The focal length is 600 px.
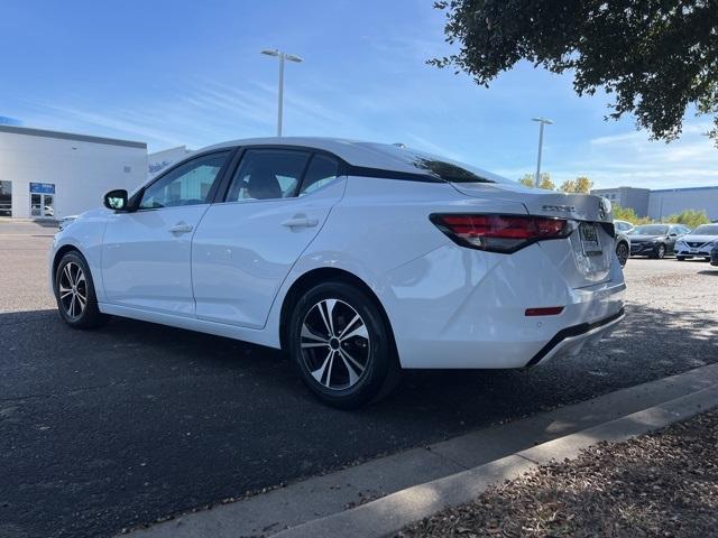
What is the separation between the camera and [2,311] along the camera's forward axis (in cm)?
655

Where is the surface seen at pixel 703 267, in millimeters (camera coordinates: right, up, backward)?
(10610, 52, -18562)

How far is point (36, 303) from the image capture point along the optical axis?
7125 millimetres

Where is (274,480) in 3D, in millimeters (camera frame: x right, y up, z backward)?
(-404, -1008, -2877)

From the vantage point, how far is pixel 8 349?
4.93 meters

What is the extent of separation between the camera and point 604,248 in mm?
3887

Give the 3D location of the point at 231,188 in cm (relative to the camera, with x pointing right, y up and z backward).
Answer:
(-95, 60, -450)

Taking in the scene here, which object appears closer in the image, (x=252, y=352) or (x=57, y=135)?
(x=252, y=352)

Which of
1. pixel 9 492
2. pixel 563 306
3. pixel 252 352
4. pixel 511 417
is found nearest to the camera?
pixel 9 492

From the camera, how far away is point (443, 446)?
10.9 feet

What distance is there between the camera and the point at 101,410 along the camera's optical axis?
3643mm

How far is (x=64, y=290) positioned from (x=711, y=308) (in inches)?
341

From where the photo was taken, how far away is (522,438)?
11.5ft

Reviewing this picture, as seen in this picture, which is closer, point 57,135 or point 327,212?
point 327,212

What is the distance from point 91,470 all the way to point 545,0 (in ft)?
16.0

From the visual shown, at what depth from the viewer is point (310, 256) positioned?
3.80 metres

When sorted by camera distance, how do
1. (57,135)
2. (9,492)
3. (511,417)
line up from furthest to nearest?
(57,135) > (511,417) > (9,492)

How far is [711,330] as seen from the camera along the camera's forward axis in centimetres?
711

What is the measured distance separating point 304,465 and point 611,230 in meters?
2.58

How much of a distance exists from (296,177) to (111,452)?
6.82 ft

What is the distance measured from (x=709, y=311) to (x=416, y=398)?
6.48m

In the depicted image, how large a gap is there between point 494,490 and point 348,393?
4.28 feet

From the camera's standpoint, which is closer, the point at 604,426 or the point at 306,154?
the point at 604,426
